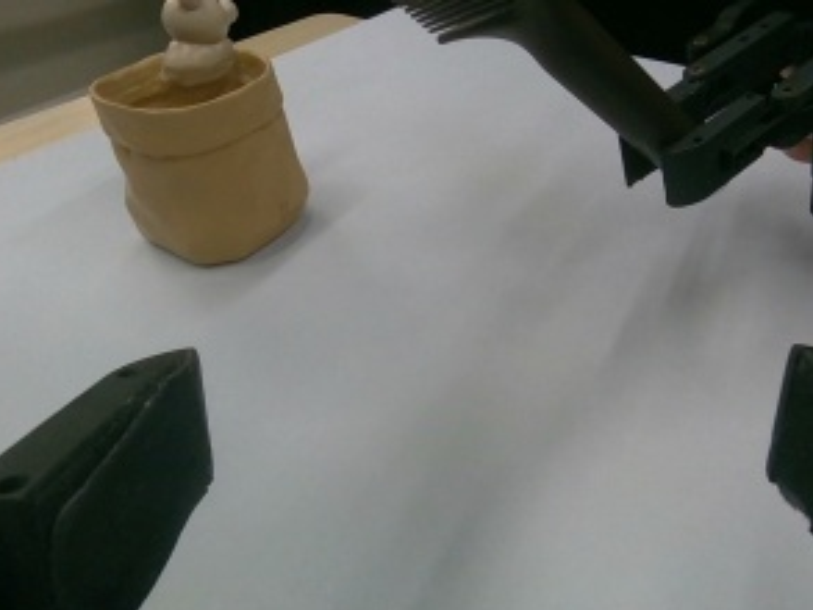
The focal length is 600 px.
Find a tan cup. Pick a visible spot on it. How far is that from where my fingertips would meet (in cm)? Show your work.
Where the fingertips would meet: at (479, 373), depth ≈ 11.4 cm
Tan cup: at (217, 184), depth ≈ 25.7 cm
Forward = object depth - fingertip depth = 25.7 - 11.4 = 14.3 cm
Right of the fingertips ≈ -10.0 cm
Down from the fingertips ≈ -7.1 cm
Straight-line distance = √(forward² + right² + down²) = √(14.3² + (-10.0)² + (-7.1)²) = 18.8 cm
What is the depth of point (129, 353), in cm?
24.3
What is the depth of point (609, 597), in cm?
17.6
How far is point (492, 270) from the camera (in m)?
0.288
